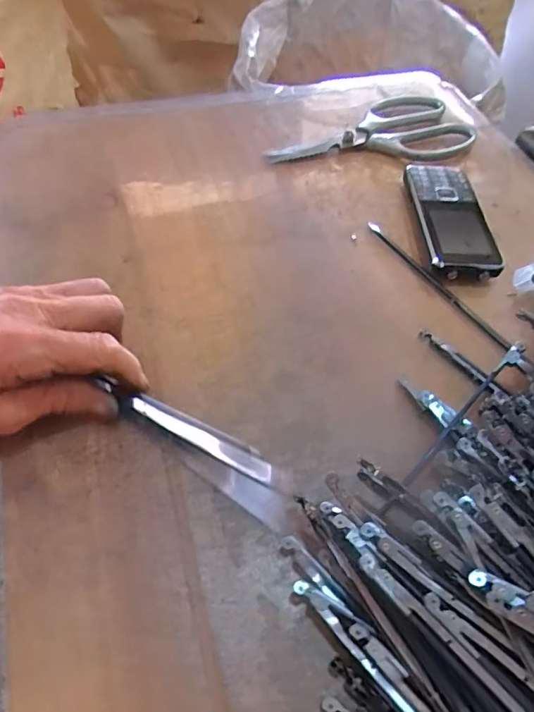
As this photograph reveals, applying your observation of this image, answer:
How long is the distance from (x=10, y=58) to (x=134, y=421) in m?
0.621

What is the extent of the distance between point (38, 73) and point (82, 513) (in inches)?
27.01

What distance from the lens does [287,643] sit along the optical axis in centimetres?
22.4

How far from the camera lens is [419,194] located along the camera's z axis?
0.399 m

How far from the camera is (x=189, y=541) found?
0.249 m

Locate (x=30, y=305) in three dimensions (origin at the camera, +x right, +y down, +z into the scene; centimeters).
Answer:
(-11.8, -2.5, 24.9)

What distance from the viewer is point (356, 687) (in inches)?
8.33

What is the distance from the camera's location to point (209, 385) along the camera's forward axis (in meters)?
0.304

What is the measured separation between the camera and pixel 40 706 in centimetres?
20.5

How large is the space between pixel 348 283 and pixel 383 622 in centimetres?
22.2

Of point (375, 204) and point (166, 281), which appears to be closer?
point (166, 281)

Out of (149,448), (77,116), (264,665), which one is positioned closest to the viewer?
(264,665)

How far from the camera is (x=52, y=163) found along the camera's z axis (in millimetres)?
416

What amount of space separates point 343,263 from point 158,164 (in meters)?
0.176

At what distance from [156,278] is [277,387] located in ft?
0.397

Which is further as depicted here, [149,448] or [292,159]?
[292,159]

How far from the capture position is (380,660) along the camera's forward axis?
209 millimetres

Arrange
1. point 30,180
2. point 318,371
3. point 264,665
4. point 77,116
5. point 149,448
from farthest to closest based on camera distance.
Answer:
point 77,116 > point 30,180 > point 318,371 > point 149,448 > point 264,665

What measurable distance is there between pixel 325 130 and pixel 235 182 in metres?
0.120

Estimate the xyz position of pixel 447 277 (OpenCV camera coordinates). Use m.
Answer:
(0.130, -0.056, 0.358)

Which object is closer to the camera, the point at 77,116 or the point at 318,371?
the point at 318,371

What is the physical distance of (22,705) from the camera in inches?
8.07

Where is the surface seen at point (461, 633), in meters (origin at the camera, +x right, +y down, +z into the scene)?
(0.079, 0.112, 0.202)
